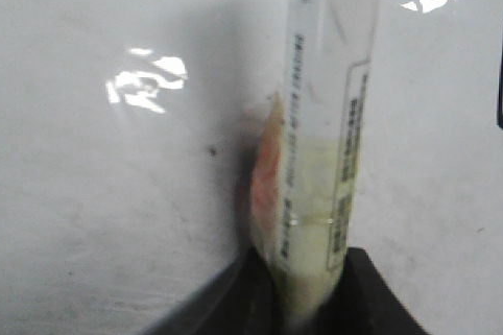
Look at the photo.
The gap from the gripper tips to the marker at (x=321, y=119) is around 4.6 cm.
